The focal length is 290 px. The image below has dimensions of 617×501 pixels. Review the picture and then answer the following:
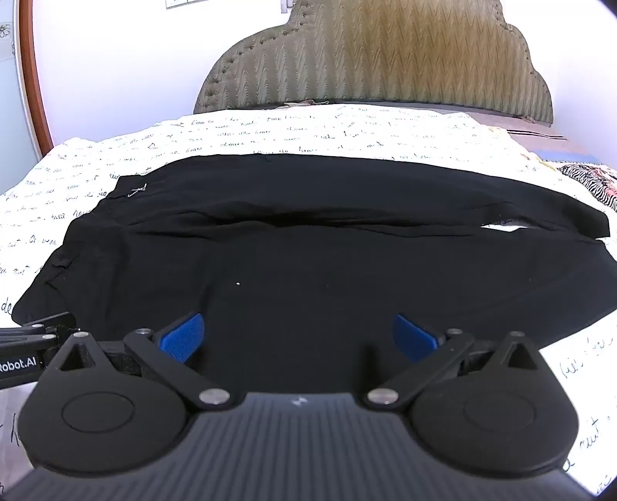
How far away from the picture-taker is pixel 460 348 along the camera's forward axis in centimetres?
7.2

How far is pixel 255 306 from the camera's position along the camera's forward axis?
18.0 centimetres

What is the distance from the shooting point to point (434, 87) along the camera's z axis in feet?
3.519

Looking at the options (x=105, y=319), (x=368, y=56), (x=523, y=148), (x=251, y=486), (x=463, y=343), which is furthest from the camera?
(x=368, y=56)

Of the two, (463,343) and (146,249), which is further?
(146,249)

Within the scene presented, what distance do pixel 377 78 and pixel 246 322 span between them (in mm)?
1186

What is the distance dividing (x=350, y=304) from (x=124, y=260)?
0.188 metres

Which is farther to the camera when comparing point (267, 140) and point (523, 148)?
point (523, 148)

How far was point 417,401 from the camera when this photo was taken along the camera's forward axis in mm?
53

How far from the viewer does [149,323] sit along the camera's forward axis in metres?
0.166

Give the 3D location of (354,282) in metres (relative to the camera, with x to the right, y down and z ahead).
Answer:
(0.036, 0.023, 0.196)

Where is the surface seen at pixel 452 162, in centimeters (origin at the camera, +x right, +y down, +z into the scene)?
(26.1, -15.0, 43.5)

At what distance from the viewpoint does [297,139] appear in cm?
51.0

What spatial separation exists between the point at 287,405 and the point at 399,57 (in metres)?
1.305

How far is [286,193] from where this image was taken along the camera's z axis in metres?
0.280

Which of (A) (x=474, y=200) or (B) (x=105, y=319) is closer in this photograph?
(B) (x=105, y=319)

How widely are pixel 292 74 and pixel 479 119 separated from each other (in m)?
0.844

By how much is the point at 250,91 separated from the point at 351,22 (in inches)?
19.30

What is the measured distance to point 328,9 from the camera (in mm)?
806

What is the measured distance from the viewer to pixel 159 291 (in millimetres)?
188

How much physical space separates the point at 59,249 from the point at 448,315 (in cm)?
37.9

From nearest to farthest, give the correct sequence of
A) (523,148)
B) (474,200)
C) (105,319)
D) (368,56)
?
(105,319), (474,200), (523,148), (368,56)

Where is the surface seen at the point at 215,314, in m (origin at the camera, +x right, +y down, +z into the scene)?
(-0.055, 0.042, 0.175)
